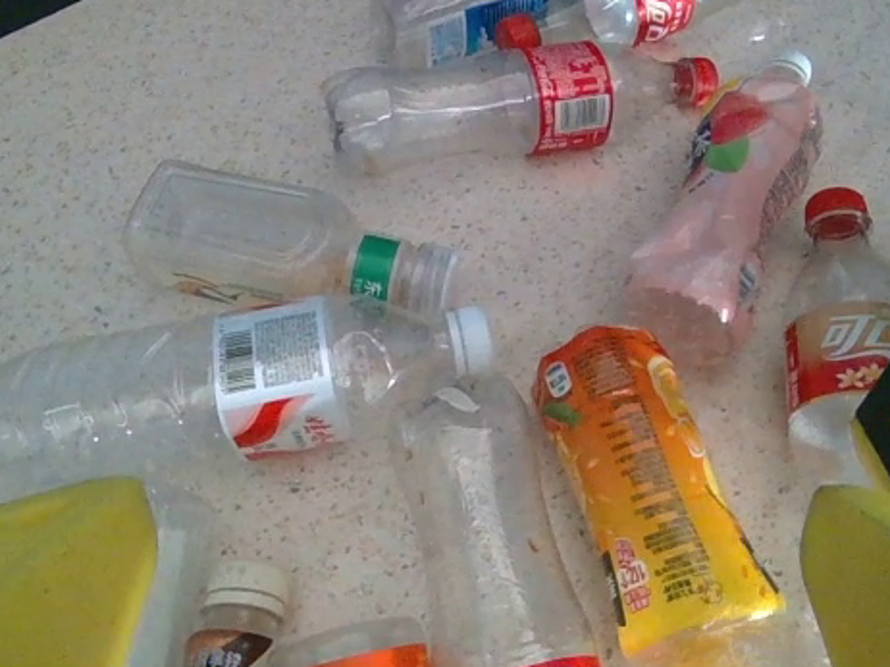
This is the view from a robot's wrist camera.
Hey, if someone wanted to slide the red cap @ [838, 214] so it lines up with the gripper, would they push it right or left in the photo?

left

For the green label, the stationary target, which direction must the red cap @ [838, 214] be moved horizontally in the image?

left

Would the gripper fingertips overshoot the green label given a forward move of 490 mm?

yes

